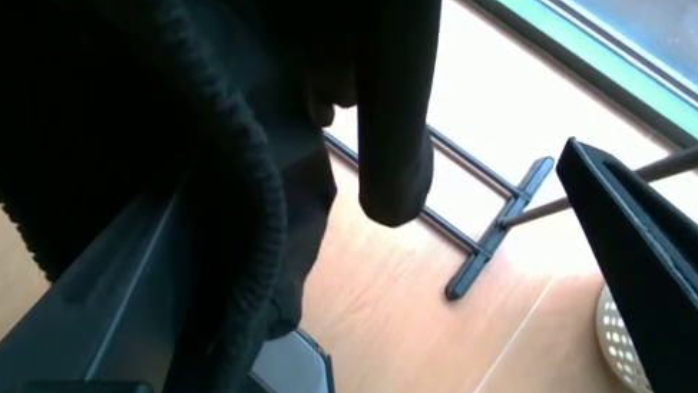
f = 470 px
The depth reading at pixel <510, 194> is 1.086 m.
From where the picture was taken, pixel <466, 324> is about 1.047 m away.
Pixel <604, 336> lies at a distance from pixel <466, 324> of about 0.289 m.
